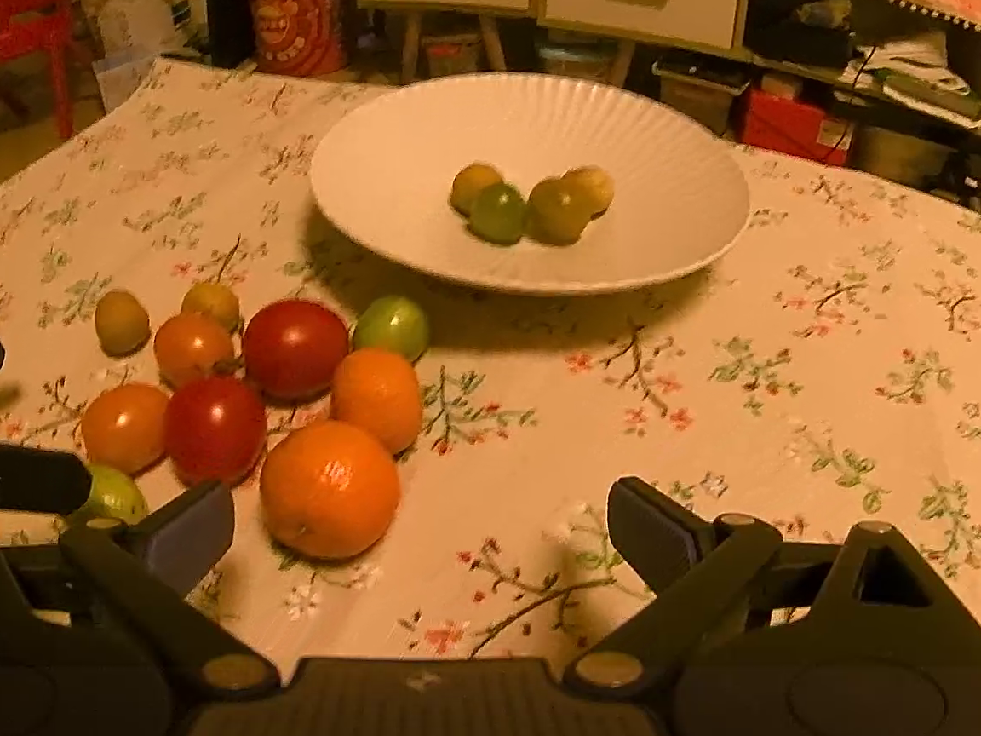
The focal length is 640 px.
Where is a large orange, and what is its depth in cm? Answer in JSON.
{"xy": [329, 481], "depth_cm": 17.2}
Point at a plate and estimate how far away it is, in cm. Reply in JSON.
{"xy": [385, 166], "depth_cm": 31.6}
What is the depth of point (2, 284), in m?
0.310
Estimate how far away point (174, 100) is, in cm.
48.1
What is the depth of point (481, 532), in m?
0.190
